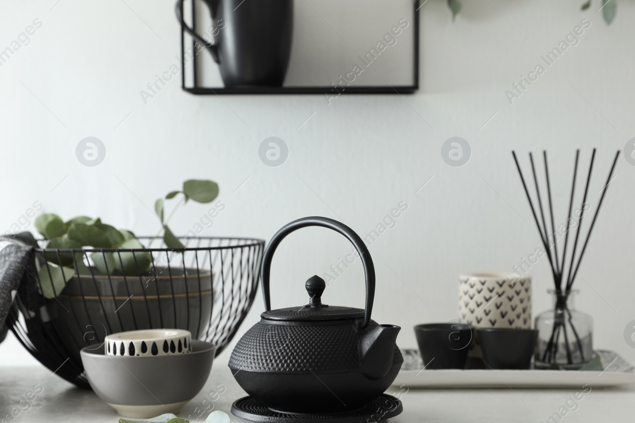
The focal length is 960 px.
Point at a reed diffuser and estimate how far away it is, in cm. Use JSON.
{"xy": [562, 317], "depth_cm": 124.1}
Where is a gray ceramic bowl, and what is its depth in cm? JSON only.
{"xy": [148, 378], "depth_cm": 101.7}
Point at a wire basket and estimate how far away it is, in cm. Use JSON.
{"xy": [135, 296], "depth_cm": 110.7}
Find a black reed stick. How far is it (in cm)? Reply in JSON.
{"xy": [593, 220], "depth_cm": 126.4}
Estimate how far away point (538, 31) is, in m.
1.453
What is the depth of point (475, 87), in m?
1.462
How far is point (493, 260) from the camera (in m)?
1.486
